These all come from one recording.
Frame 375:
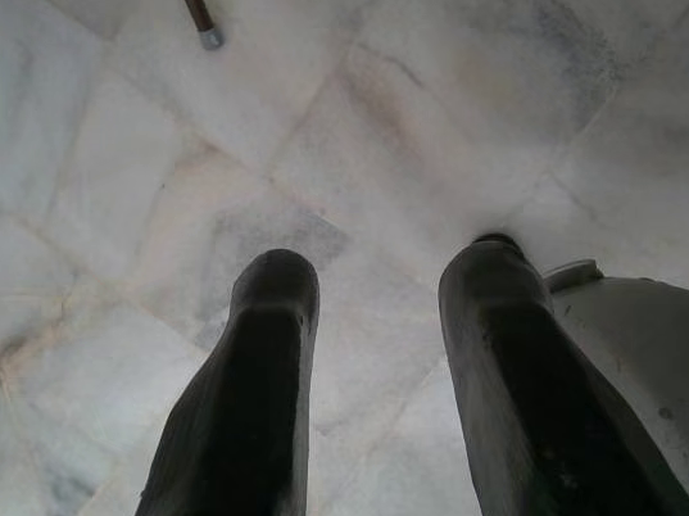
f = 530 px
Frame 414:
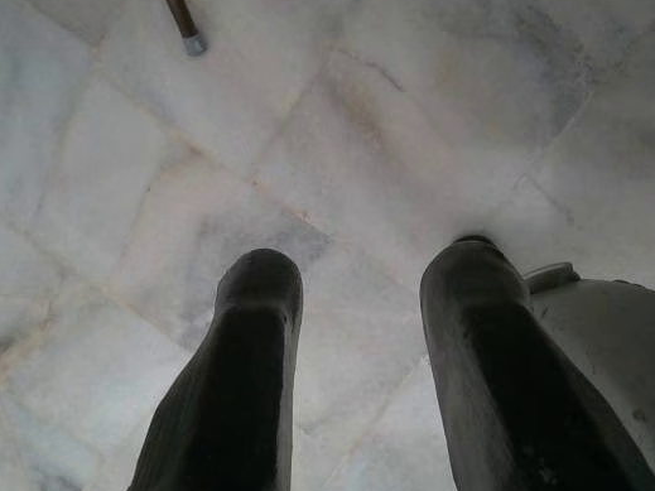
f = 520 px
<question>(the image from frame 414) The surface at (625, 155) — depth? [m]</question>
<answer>approximately 0.544 metres</answer>
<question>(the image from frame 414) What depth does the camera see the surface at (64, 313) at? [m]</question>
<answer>approximately 0.701 metres</answer>
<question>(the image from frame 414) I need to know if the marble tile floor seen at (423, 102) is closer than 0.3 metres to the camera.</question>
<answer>no</answer>
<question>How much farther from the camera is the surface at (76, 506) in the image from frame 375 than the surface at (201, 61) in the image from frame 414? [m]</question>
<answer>0.135 metres</answer>
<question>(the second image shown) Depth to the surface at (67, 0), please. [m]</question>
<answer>approximately 0.653 metres</answer>
